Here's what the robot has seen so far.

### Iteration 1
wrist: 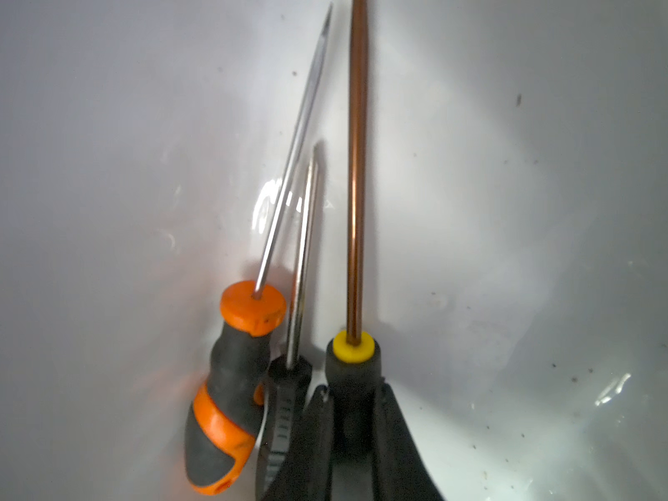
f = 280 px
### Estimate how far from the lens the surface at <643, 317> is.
About 3in.

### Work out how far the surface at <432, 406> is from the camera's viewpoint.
About 4in.

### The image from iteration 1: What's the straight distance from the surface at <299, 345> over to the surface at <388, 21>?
About 4in.

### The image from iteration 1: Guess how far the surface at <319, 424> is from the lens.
About 3in.


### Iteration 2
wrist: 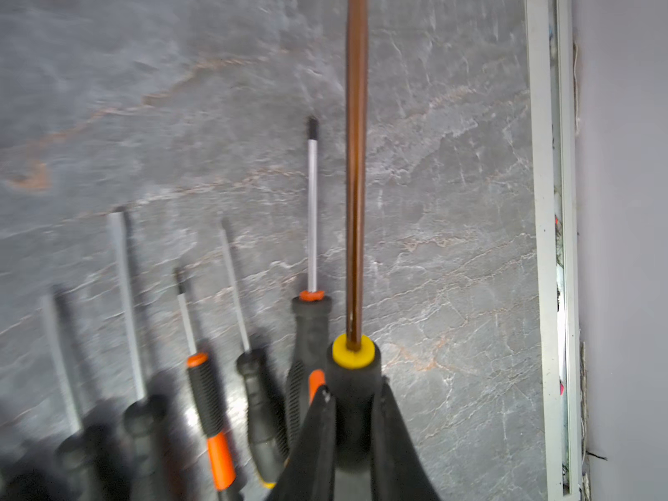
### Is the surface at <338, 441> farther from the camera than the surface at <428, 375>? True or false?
False.

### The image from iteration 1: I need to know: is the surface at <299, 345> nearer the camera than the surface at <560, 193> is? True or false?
False.

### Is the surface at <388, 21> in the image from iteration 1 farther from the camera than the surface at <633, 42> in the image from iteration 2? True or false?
False.

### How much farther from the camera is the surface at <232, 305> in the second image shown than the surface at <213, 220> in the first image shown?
4in.

